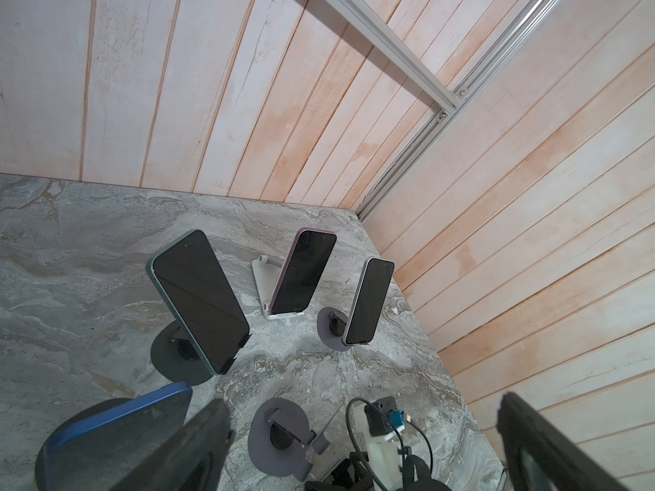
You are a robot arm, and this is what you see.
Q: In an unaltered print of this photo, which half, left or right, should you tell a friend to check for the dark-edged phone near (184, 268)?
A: Left.
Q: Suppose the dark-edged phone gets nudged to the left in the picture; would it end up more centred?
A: No.
